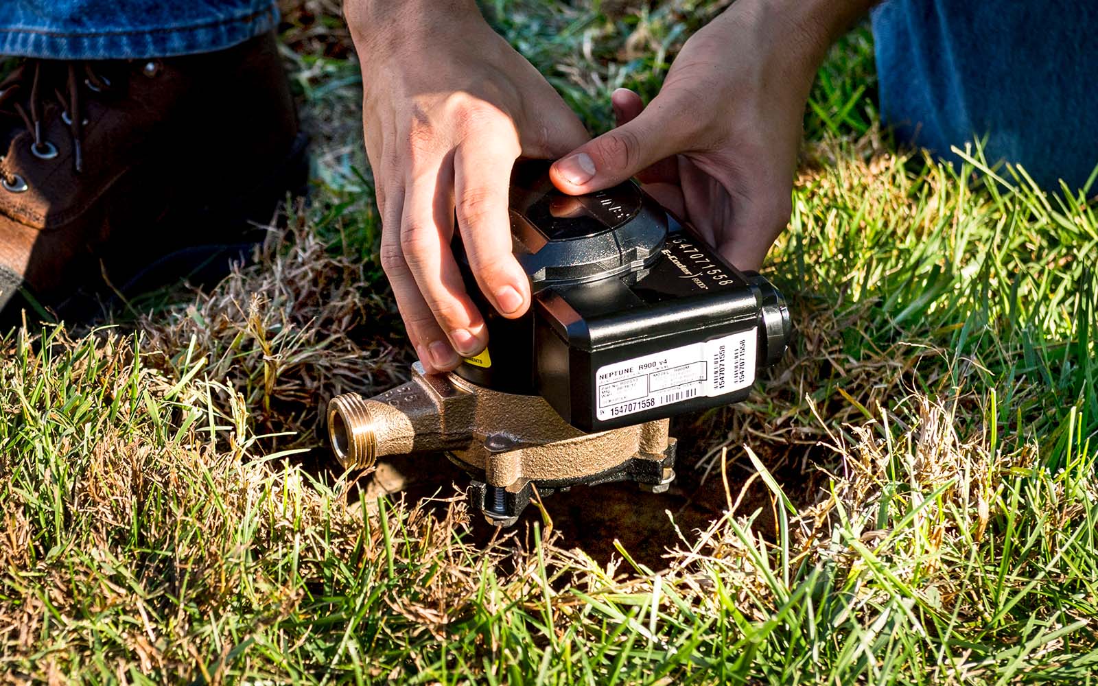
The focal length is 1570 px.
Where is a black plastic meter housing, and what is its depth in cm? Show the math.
Pixel: (622, 309)
Edges: (457, 252), (777, 361)
Span in the image = √((777 − 457)² + (361 − 252)²) = 338 px
Actual span ≈ 12.0 cm
Depth = focal length × actual span / span in the image = 1570 × 12.0 / 338 = 55.7 cm
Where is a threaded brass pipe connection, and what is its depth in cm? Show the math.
Pixel: (353, 431)
Edges: (345, 393), (360, 468)
Span in the image = √((360 − 345)² + (468 − 393)²) = 76 px
Actual span ≈ 2.9 cm
Depth = focal length × actual span / span in the image = 1570 × 2.9 / 76 = 59.9 cm
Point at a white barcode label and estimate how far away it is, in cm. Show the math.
Pixel: (676, 376)
Edges: (596, 398), (755, 354)
Span in the image = √((755 − 596)² + (398 − 354)²) = 165 px
Actual span ≈ 5.8 cm
Depth = focal length × actual span / span in the image = 1570 × 5.8 / 165 = 55.2 cm
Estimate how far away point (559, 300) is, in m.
0.55
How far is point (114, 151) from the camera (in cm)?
74.1
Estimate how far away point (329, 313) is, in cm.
71.2
